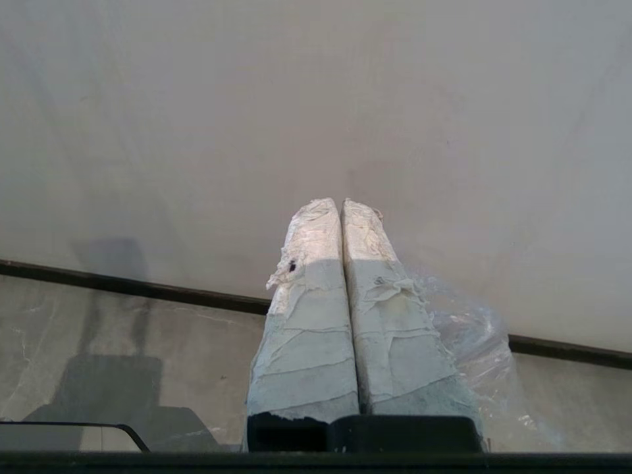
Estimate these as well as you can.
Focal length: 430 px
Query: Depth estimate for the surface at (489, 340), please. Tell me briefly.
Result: It's about 0.533 m away.
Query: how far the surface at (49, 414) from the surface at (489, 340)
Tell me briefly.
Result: I get 0.755 m.
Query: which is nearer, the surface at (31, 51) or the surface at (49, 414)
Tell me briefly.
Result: Looks like the surface at (31, 51).
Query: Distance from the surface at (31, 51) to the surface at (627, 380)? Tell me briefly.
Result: Close to 1.115 m.
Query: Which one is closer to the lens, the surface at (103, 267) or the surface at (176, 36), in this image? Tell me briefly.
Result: The closer one is the surface at (176, 36).
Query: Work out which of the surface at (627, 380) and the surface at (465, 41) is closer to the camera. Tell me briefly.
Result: the surface at (465, 41)
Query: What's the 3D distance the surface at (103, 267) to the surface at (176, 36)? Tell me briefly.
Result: Straight line: 0.569 m.
